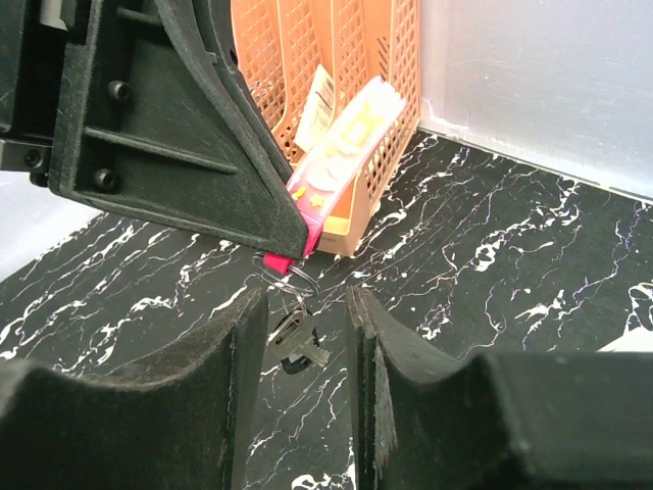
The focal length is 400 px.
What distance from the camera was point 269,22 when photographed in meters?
0.651

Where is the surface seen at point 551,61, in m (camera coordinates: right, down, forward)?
(0.277, -0.231, 0.491)

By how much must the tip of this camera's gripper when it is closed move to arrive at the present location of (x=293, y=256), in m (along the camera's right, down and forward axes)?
(-0.003, -0.014, -0.012)

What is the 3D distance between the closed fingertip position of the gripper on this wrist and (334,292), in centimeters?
34.0

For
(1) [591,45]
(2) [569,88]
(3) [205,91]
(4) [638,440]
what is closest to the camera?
(4) [638,440]

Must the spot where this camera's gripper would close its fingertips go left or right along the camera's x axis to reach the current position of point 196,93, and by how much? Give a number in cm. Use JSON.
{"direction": "left", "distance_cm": 3.5}

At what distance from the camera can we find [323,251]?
532 mm

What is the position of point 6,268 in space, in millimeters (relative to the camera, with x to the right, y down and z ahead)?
(-516, 33, 639)

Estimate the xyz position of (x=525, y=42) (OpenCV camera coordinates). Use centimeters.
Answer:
(24.9, -25.9, 49.8)

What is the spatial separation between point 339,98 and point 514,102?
246 mm

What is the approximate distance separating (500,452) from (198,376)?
0.050 m

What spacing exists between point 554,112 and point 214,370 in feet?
1.933

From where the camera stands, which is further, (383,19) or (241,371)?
(383,19)

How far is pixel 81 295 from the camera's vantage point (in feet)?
1.867

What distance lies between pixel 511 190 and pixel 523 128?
103 mm

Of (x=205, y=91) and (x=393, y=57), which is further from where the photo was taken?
(x=393, y=57)

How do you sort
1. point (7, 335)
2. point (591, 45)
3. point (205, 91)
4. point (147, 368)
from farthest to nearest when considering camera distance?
point (7, 335) → point (591, 45) → point (205, 91) → point (147, 368)

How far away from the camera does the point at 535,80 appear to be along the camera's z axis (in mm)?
519

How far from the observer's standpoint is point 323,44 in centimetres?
64.5

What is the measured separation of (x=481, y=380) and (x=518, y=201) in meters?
0.548

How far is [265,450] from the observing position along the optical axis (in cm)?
38.2

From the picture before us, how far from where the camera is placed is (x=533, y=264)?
0.458m

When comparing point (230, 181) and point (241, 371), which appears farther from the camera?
point (230, 181)

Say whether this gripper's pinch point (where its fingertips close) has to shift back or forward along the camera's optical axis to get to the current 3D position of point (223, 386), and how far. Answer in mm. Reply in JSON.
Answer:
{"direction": "back", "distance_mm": 70}

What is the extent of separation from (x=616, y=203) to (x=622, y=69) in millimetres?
154

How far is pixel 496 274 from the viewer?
46.0 centimetres

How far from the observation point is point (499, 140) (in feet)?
1.973
